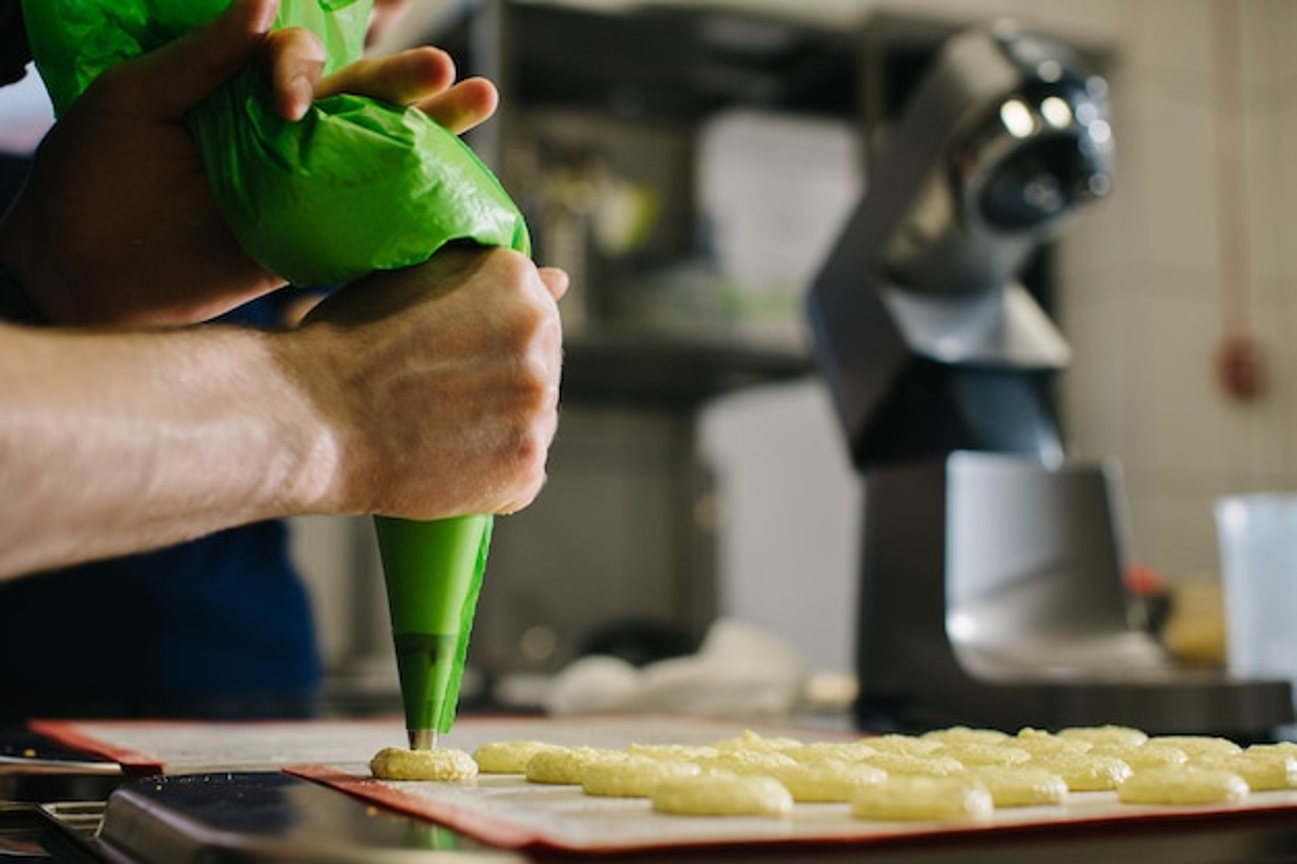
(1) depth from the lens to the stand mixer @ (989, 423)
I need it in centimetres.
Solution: 149
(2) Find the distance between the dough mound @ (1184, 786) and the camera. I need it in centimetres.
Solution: 87
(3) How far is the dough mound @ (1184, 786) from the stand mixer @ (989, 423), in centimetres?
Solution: 63
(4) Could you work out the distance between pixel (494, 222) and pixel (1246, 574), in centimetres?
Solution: 71
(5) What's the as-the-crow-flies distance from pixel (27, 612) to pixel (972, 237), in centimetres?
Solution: 75
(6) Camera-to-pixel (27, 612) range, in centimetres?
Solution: 172
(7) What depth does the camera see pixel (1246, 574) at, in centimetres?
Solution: 149
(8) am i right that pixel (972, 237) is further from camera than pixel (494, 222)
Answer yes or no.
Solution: Yes
